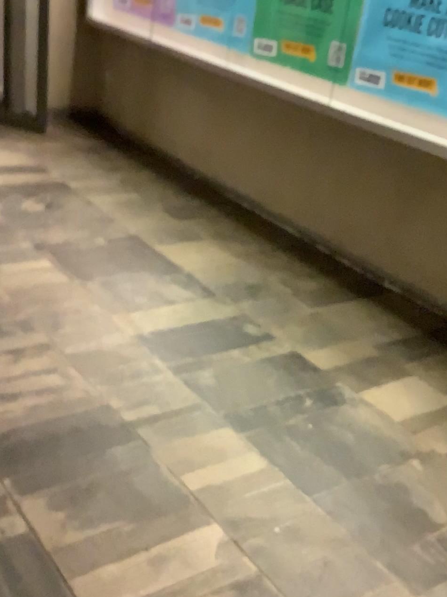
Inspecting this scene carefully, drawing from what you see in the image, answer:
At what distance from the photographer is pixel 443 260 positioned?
356 cm

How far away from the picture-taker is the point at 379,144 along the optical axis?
149 inches

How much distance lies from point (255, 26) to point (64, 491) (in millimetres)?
3197

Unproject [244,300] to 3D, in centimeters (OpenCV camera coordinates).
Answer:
(9, 1, 337)

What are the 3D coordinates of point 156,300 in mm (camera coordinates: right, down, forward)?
(-287, 7, 3249)

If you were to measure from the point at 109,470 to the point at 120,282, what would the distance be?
128 cm

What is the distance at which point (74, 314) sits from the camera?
3.04 meters

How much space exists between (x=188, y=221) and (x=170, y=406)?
1.75 metres

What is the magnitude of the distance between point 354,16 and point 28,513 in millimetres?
2860

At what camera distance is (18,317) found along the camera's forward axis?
9.70 feet

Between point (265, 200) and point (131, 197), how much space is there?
830 mm

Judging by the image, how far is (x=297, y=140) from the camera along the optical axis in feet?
14.2

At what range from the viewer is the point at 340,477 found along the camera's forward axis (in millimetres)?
2349

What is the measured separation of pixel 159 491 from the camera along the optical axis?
2.17 meters

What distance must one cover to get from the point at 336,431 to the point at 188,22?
333cm

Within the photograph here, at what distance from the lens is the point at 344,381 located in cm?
288

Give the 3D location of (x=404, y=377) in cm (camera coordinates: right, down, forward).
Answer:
(71, 31, 298)

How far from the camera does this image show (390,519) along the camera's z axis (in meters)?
2.20
